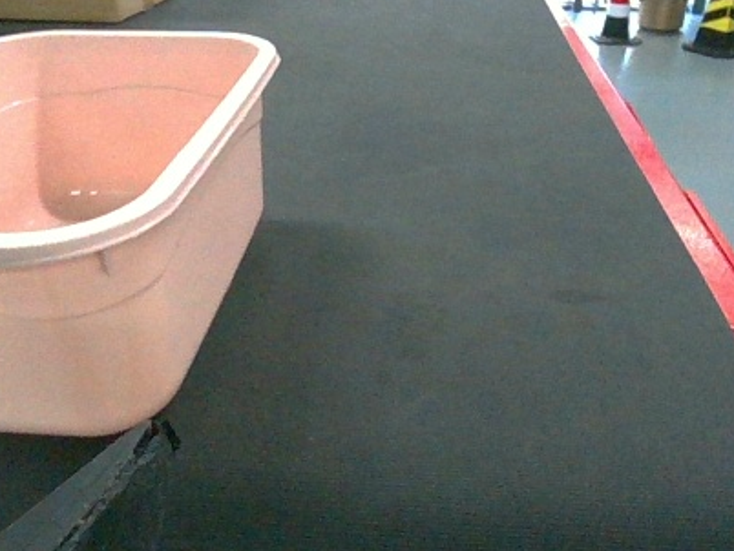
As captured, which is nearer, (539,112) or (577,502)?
(577,502)

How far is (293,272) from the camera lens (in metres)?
0.56

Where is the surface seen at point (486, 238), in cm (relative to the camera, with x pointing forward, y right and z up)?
(61.0, 10.0, 3.1)

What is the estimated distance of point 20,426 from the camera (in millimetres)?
399

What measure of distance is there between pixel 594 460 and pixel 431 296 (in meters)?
0.18

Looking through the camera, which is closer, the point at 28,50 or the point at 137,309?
the point at 137,309

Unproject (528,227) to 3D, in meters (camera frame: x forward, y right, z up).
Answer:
(0.625, 0.139, 0.042)

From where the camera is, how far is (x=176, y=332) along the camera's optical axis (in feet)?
1.31

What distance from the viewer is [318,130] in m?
0.83

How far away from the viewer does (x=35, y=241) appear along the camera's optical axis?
298mm

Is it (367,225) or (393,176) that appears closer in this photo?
(367,225)

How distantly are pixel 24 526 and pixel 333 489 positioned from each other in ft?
1.06

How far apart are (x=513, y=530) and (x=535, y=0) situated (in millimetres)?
1288

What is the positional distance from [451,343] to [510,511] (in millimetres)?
132

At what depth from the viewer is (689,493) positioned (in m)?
0.38

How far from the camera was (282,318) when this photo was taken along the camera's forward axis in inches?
20.10

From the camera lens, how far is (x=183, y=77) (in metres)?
0.58
